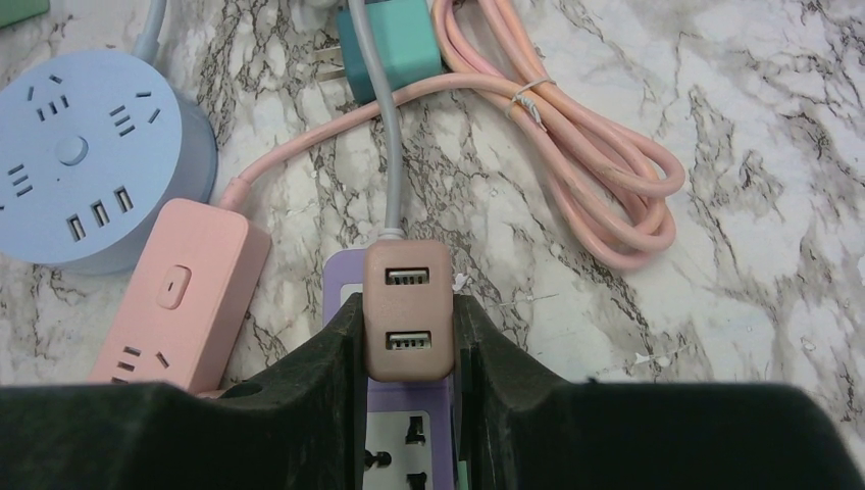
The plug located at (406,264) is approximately 25 millimeters in width.
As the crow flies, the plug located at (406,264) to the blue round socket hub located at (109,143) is 171 millimeters.
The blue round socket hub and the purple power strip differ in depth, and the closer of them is the purple power strip.
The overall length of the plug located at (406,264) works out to 39 millimeters.
